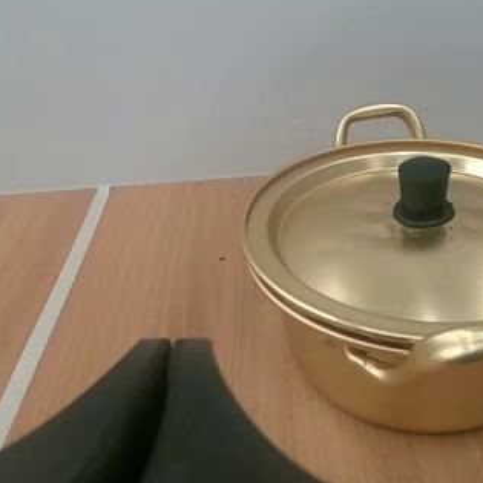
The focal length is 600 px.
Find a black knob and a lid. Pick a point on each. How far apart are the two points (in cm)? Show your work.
Black knob: pixel (423, 174), depth ≈ 26.2 cm
Lid: pixel (393, 241), depth ≈ 26.3 cm
Difference in the image plane ≈ 3.3 cm
Depth difference = 26.3 − 26.2 = 0.1 cm
Total distance = √(difference in the image plane² + depth difference²) = √(3.3² + 0.1²) = 3.3 cm
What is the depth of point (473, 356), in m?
0.19
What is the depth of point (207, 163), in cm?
49.4
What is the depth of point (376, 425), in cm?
27.1
